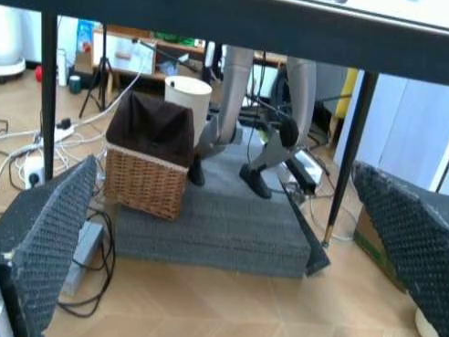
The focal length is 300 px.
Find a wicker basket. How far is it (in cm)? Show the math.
Pixel: (142, 182)
Opposite edges: (107, 170), (182, 195)
Size in pixels = sqrt((182 - 107)^2 + (195 - 170)^2) = 79 px
Physical size ≈ 28.7 cm
Distance = focal length * physical size / size in pixels = 300 * 28.7 / 79 = 109.0 cm
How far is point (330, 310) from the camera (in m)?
1.103
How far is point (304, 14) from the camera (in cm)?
30.1
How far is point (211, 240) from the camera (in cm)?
113.2
